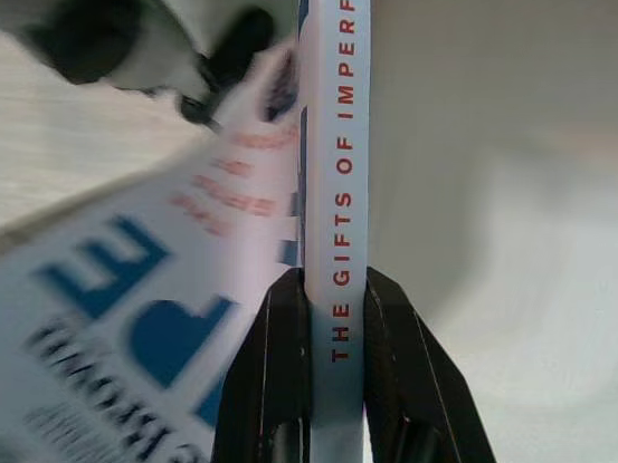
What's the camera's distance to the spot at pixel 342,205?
about 82 millimeters
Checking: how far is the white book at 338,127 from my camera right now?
about 82 millimeters
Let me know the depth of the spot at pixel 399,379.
about 69 millimeters
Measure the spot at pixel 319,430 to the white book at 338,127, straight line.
about 55 millimeters
